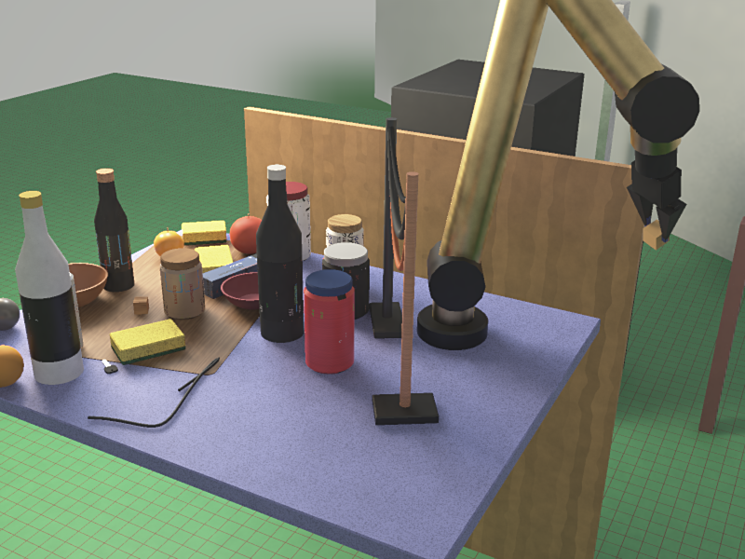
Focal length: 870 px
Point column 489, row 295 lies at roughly 1.7 m from the camera.
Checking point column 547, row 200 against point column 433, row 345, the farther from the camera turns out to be point column 547, row 200.
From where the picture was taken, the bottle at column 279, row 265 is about 1.4 m away.
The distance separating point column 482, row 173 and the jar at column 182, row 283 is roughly 0.6 m.
